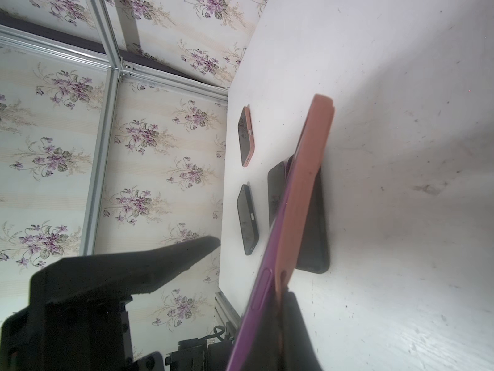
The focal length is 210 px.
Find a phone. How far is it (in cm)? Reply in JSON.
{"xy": [248, 224], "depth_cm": 46.4}
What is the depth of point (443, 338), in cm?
13.4
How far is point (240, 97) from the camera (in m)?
0.654
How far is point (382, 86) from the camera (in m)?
0.190
